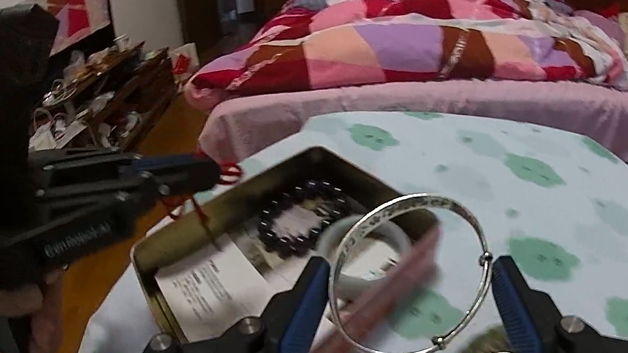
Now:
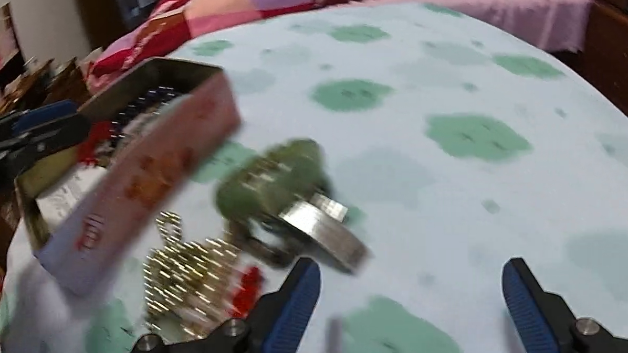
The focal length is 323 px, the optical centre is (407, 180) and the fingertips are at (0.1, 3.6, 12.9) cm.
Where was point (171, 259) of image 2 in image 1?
out of view
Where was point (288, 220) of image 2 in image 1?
out of view
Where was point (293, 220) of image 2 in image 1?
out of view
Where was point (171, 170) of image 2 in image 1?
[374, 320]
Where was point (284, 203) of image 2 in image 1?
out of view
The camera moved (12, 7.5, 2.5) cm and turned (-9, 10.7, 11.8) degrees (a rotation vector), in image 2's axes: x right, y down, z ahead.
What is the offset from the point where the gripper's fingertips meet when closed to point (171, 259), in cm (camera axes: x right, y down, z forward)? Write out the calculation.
Same point in image 1: out of view, so can't triangulate
Estimated depth ≈ 13.1 cm
Right of the camera ≈ -12.2 cm
Down from the camera ≈ 4.1 cm
Offset = (right, down, depth) - fingertips = (-12.2, 4.1, 13.1) - (0.1, 3.6, 12.9) = (-12.3, 0.5, 0.2) cm
Between the fingers? no
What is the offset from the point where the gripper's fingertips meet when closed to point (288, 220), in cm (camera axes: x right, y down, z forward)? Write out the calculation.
Same point in image 1: out of view, so can't triangulate
Estimated depth ≈ 14.8 cm
Right of the camera ≈ -5.8 cm
Down from the camera ≈ 2.0 cm
Offset = (right, down, depth) - fingertips = (-5.8, 2.0, 14.8) - (0.1, 3.6, 12.9) = (-5.9, -1.6, 1.9) cm
Between the fingers? no
